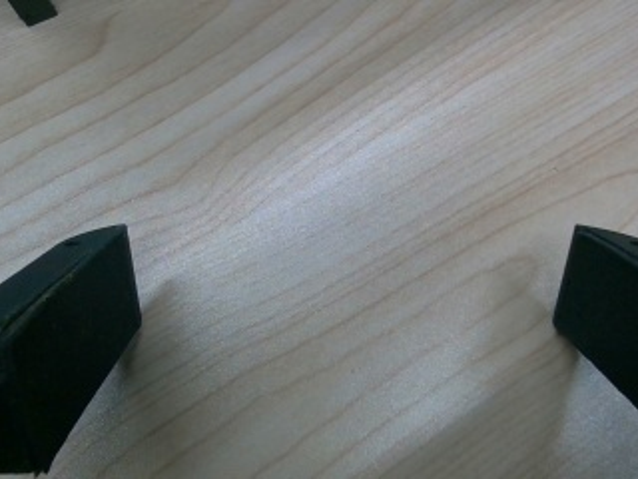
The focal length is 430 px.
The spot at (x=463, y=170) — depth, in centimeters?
12.0 cm

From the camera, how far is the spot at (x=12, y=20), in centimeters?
13.7 cm

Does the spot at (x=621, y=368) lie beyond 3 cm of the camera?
yes

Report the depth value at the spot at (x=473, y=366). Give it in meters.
0.102 m

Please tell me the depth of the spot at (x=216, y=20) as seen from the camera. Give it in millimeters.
137 mm

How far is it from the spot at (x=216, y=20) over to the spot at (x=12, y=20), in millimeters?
66 mm

